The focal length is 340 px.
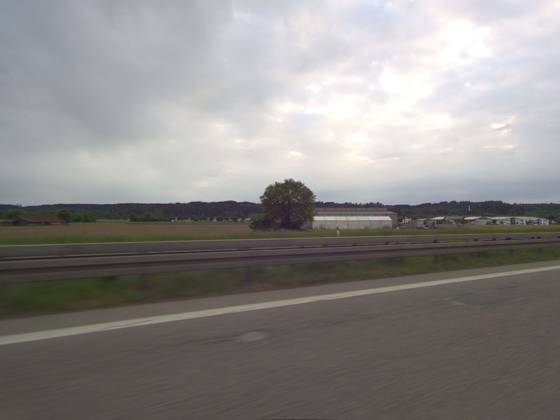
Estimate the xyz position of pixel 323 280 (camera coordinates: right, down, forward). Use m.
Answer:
(0.95, 1.47, 7.43)

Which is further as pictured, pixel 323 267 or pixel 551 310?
pixel 323 267

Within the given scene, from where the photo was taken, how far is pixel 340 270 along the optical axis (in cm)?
824

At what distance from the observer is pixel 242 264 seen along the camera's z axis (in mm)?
6827

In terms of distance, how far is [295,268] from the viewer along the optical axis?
8.64 m

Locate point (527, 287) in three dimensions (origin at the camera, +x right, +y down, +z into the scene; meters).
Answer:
(5.34, 1.59, 7.09)

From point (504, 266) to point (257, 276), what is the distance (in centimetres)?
755

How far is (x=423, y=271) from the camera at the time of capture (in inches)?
338

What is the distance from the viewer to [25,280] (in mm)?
5294

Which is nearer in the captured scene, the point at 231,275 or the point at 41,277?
the point at 41,277

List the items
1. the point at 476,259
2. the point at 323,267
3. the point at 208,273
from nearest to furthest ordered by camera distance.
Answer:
the point at 208,273
the point at 323,267
the point at 476,259

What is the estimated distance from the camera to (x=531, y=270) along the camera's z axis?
9180mm

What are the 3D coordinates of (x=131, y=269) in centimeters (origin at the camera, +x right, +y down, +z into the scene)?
(-247, 96, 591)

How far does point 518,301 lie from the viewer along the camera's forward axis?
581cm

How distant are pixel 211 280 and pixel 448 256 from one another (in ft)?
24.7

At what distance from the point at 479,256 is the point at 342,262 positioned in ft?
18.5

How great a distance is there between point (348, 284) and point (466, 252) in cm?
524

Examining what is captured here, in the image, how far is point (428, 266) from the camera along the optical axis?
9.04m

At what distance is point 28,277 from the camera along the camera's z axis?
529 cm

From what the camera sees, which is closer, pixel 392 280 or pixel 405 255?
pixel 392 280

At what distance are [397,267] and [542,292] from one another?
9.84 ft

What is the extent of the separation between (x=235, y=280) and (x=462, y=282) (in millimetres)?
5003

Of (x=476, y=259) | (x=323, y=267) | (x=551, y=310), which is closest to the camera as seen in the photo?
(x=551, y=310)
